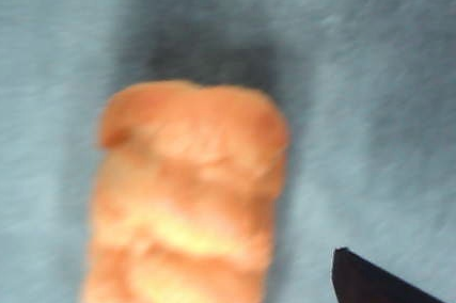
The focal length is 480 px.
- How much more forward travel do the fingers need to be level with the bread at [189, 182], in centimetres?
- ~1.7 cm
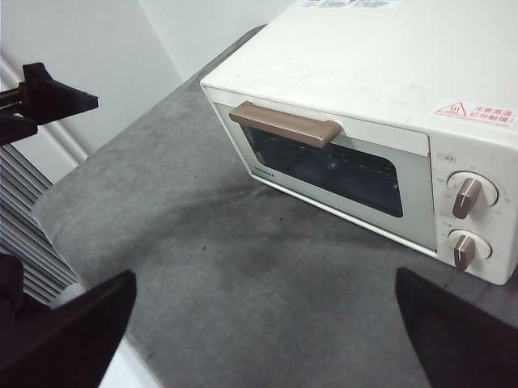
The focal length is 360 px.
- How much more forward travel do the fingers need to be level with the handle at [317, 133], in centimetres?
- ~22.1 cm
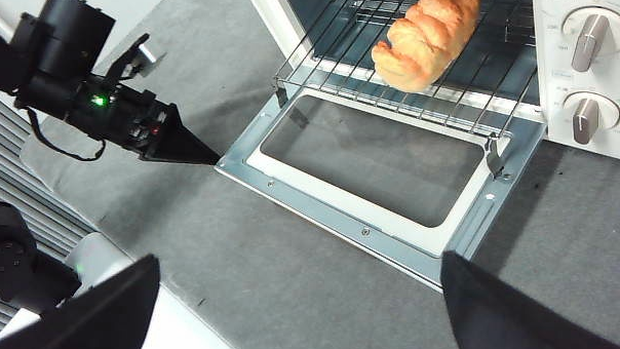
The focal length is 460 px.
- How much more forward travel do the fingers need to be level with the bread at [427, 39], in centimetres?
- ~28.6 cm
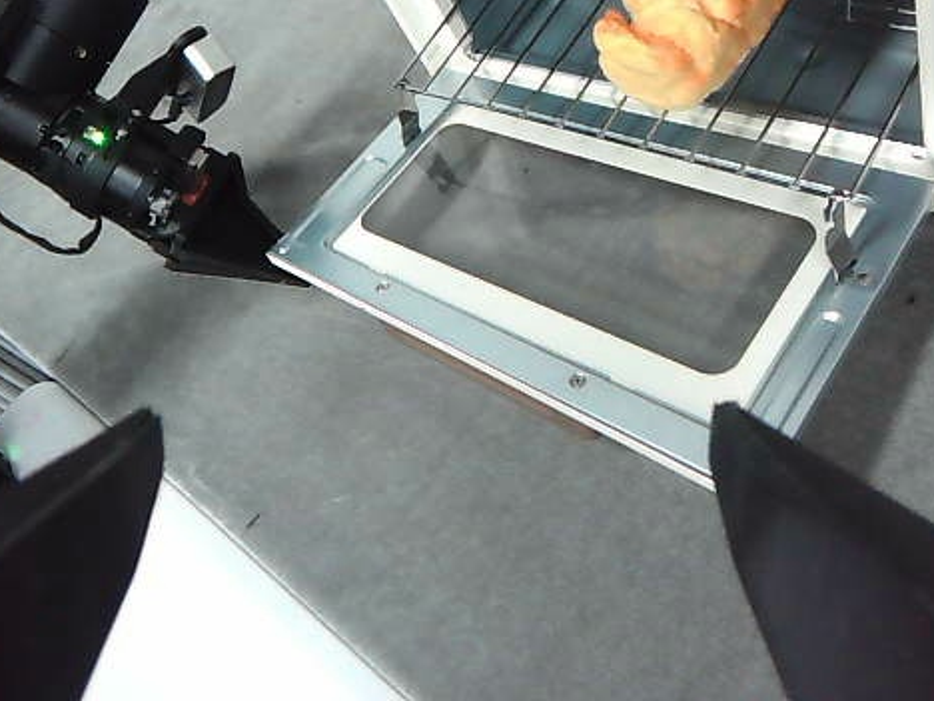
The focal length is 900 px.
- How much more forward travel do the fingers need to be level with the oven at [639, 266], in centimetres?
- ~31.9 cm
